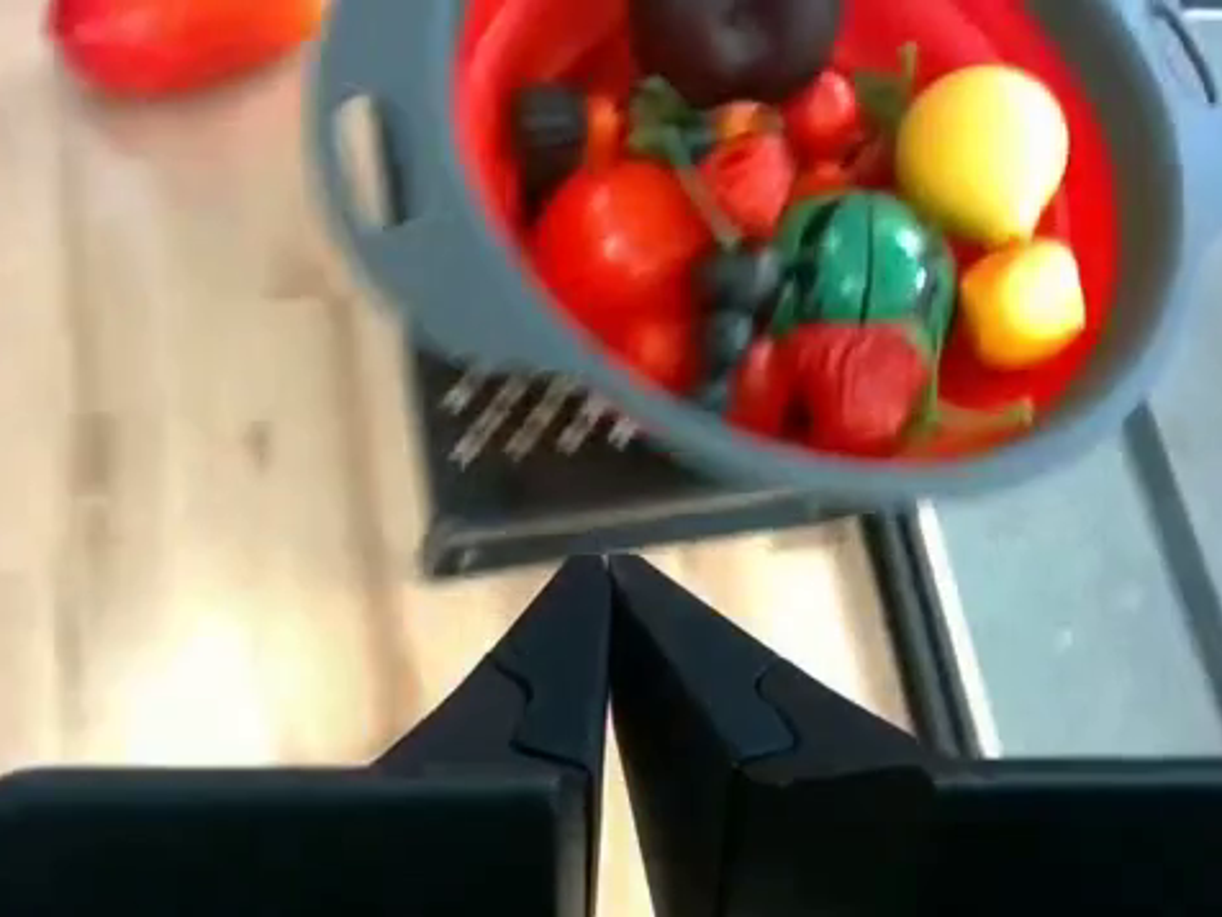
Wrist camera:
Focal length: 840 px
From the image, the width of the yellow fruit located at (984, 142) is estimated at 5 centimeters.
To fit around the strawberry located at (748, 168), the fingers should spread 2 centimeters.
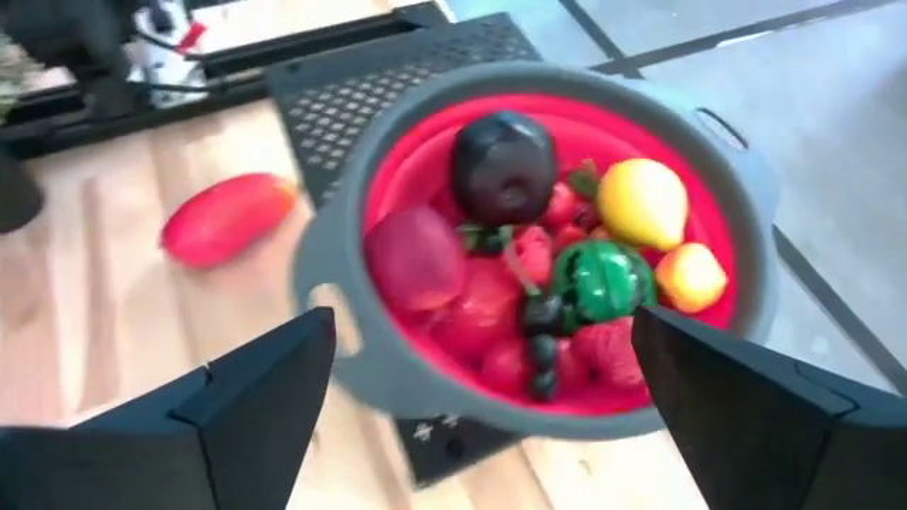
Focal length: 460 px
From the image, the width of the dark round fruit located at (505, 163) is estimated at 5 centimeters.
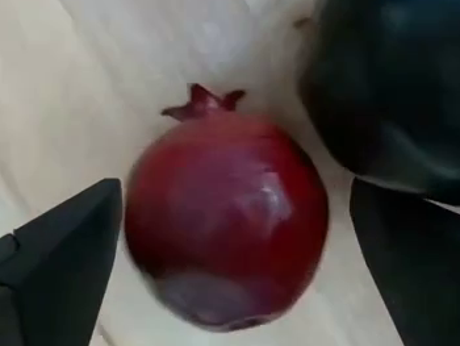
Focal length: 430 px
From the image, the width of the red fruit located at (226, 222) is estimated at 5 centimeters.
